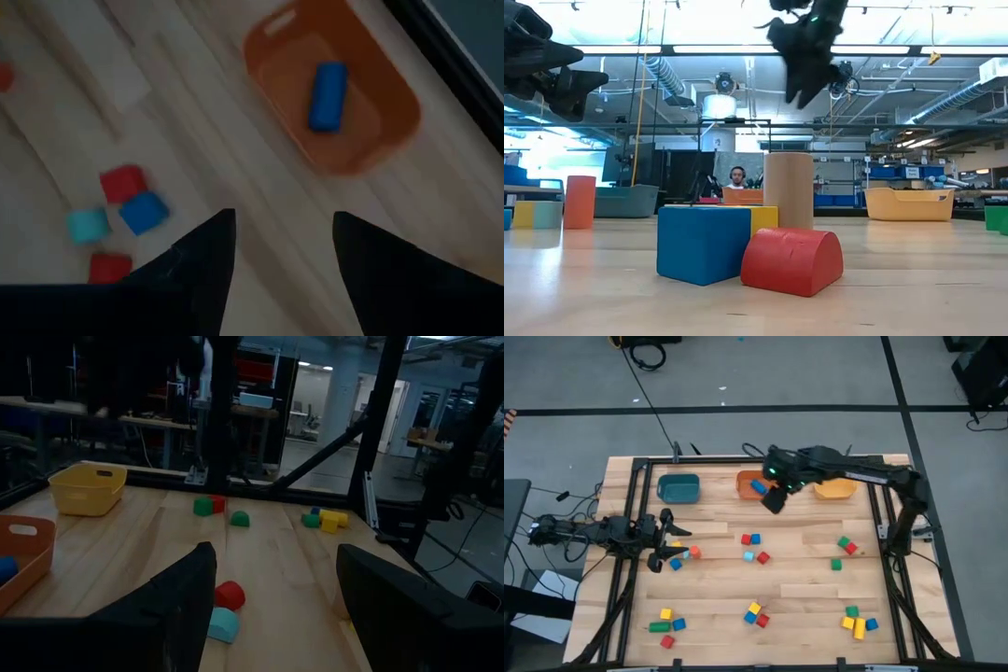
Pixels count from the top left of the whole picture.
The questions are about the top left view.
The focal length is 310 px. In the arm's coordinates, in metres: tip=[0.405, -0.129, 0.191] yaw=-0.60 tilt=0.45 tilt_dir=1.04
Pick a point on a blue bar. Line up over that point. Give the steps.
Blue bar: at (328, 95)
Spot straight below the gripper: (276, 206)
Gap right in the picture ≈ 0.048 m
Gap up in the picture ≈ 0.105 m
Picture right, in the arm's axes = (cos(yaw), sin(yaw)) = (cos(-0.60), sin(-0.60)) = (0.825, -0.565)
Picture up, in the arm's axes = (-sin(yaw), cos(yaw)) = (0.565, 0.825)
Move = gap right × picture right + gap up × picture up = 0.048 × (0.825, -0.565) + 0.105 × (0.565, 0.825) = (0.099, 0.060) m
Target = tip + move = (0.405, -0.129) + (0.099, 0.060) = (0.504, -0.069) m
Length of the move = √(0.099² + 0.060²) = 0.116 m
Already lined up (within 0.02 m)? 0.116 ≥ 0.02, so no
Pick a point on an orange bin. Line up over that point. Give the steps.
Orange bin: at (387, 118)
Spot straight below the gripper: (276, 206)
Gap right in the picture ≈ 0.107 m
Gap up in the picture ≈ 0.086 m
Picture right, in the arm's axes = (cos(yaw), sin(yaw)) = (cos(-0.60), sin(-0.60)) = (0.825, -0.565)
Picture up, in the arm's axes = (-sin(yaw), cos(yaw)) = (0.565, 0.825)
Move = gap right × picture right + gap up × picture up = 0.107 × (0.825, -0.565) + 0.086 × (0.565, 0.825) = (0.137, 0.010) m
Target = tip + move = (0.405, -0.129) + (0.137, 0.010) = (0.542, -0.119) m
Length of the move = √(0.137² + 0.010²) = 0.137 m
Already lined up (within 0.02 m)? 0.137 ≥ 0.02, so no
